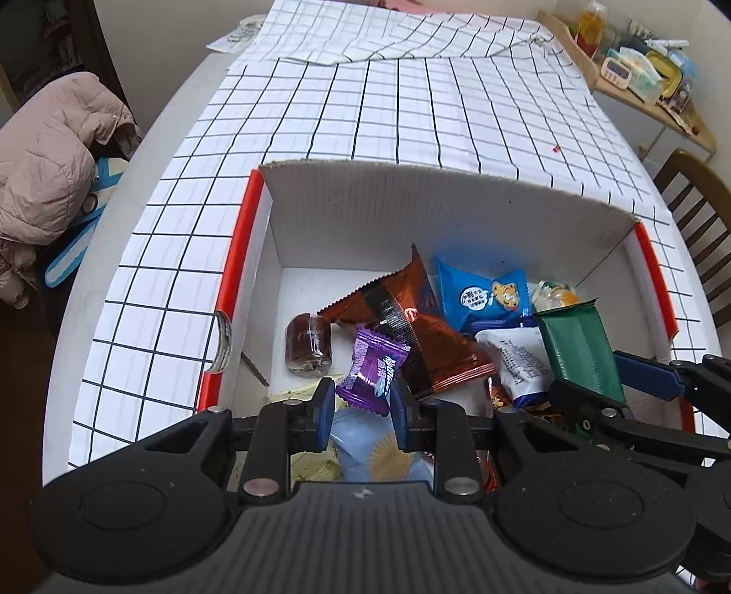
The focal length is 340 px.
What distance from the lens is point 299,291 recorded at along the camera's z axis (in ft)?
0.871

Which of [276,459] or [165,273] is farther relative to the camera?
[165,273]

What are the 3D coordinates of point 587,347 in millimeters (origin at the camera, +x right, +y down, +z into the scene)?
(128, 24, 163)

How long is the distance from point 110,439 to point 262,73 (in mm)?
505

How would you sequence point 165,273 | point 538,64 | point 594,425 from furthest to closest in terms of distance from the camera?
point 538,64, point 165,273, point 594,425

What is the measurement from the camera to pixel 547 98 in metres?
0.458

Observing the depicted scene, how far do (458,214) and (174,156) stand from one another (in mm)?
331

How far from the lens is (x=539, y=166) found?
36.3cm

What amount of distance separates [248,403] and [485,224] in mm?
191

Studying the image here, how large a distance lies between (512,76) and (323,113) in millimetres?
388

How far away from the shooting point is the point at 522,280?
0.256 meters

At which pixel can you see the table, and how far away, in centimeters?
[137, 283], 26.1 centimeters

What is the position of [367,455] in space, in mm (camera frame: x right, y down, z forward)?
(3, 82, 173)

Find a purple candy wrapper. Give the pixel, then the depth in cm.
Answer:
(376, 370), 16.4 cm

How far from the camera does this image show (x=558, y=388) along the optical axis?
0.149m

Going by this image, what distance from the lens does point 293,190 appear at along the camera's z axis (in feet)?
0.652

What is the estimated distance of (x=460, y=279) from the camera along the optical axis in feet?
0.787

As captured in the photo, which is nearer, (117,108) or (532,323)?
(532,323)

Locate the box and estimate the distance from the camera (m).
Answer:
(448, 201), 0.206 m

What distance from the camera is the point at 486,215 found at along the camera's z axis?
0.214 metres

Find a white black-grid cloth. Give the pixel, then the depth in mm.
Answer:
(411, 114), 385 mm
